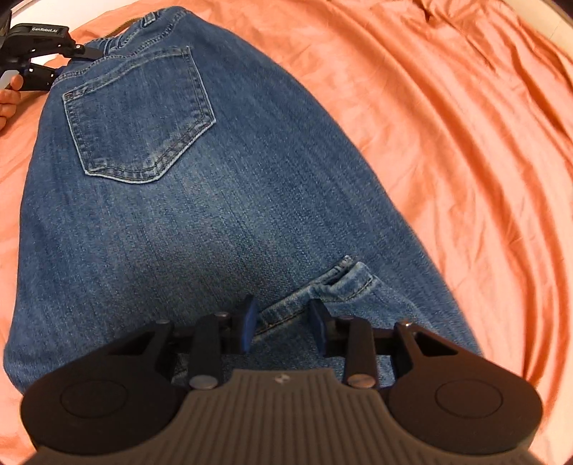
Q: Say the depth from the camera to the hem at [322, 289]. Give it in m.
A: 0.148 m
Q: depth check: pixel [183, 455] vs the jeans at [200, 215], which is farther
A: the jeans at [200, 215]
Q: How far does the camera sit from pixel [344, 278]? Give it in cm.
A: 15.5 cm
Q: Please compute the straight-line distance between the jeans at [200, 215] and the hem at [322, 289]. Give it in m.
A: 0.085 m
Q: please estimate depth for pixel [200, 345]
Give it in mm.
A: 74 mm
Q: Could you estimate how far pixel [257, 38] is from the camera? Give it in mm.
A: 247 mm
